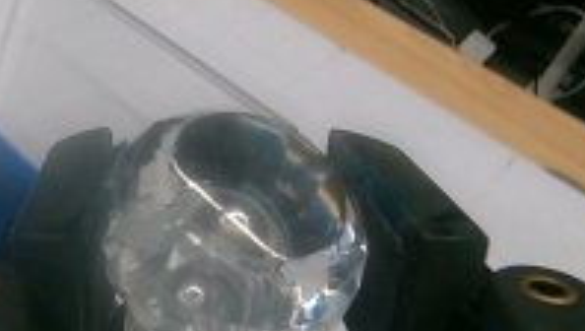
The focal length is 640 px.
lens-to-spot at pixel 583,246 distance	35.3 cm
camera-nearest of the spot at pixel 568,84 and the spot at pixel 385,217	the spot at pixel 385,217
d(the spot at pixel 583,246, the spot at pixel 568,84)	148.8 cm
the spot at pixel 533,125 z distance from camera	44.8 cm
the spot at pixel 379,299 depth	8.6 cm
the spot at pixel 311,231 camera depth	7.9 cm
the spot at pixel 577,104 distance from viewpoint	176.0 cm
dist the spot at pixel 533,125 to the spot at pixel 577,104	142.5 cm
